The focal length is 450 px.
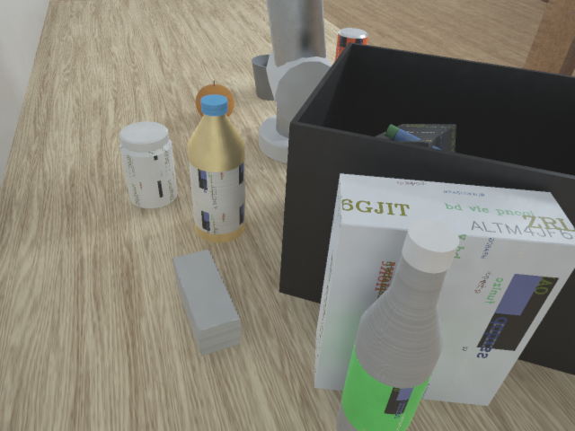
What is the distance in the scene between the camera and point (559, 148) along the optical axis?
585 mm

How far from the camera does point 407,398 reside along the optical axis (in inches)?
12.76

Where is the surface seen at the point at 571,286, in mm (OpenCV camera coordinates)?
(257, 65, 405)

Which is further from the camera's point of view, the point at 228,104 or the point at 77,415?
the point at 228,104

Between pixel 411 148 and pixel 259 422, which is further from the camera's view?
pixel 259 422

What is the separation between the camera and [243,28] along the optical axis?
1377mm

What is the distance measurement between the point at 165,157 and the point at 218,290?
22.4cm

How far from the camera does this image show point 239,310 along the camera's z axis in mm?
508

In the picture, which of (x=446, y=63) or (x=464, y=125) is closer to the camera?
(x=446, y=63)

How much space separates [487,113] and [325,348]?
39.0 centimetres

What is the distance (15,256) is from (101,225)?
0.107 m

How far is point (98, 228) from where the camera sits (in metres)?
0.605

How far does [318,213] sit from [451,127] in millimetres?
237

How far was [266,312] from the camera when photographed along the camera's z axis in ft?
1.667

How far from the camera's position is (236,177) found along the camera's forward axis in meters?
0.546

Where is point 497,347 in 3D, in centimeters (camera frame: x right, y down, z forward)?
(17.7, 11.2, 37.7)

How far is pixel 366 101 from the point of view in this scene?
62.9 centimetres
